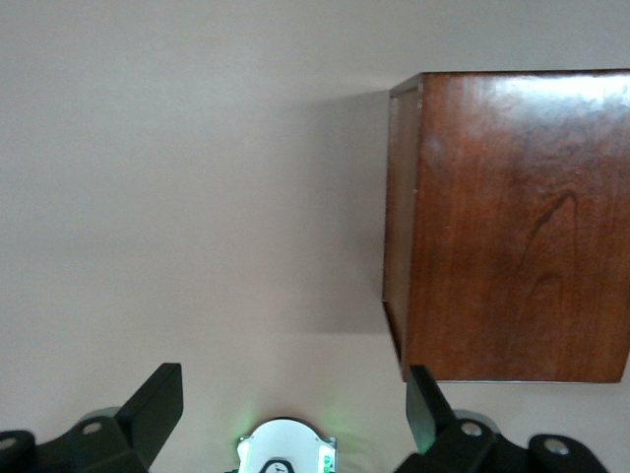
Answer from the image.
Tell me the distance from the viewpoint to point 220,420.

Approx. 0.748 metres

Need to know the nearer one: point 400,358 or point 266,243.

Point 400,358

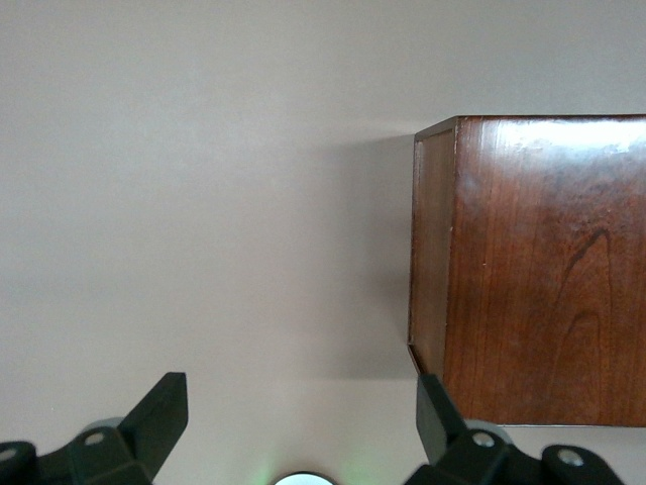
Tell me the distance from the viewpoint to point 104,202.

Approx. 0.625 metres

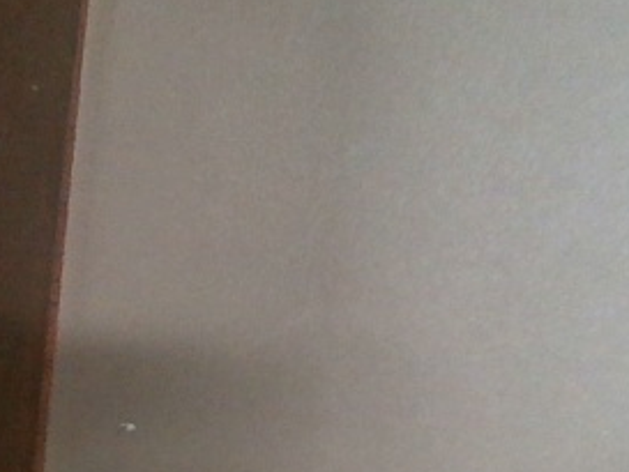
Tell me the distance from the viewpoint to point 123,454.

Approx. 0.264 metres

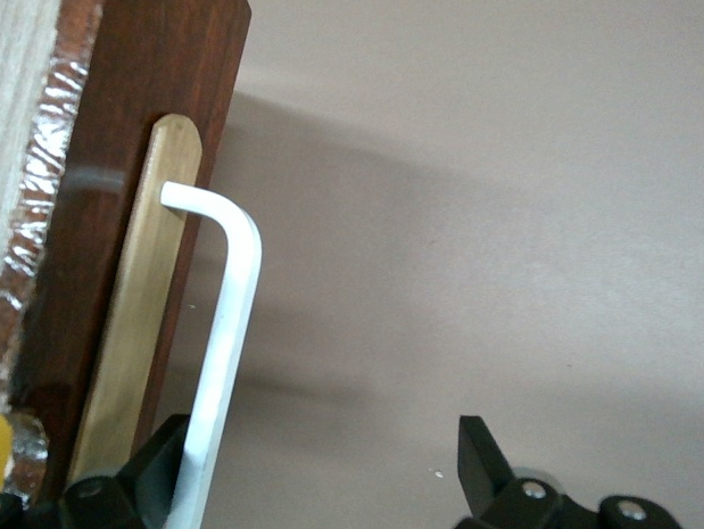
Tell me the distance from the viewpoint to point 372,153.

Approx. 0.289 metres

